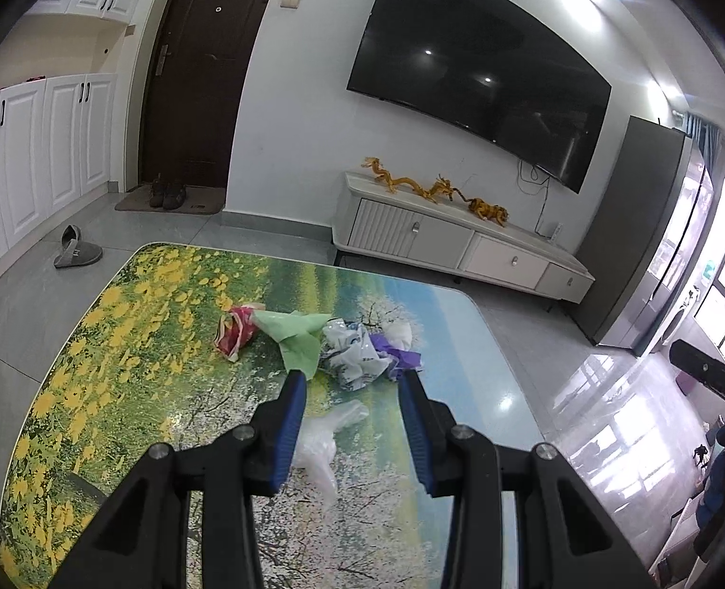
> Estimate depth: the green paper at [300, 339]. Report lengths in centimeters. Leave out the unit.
27.3
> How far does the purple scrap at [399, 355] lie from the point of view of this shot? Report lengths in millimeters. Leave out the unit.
298
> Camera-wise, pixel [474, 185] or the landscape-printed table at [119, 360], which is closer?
landscape-printed table at [119, 360]
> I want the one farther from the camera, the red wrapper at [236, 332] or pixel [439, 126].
pixel [439, 126]
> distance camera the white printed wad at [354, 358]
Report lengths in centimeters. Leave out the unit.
26.9
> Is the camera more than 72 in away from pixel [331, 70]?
no
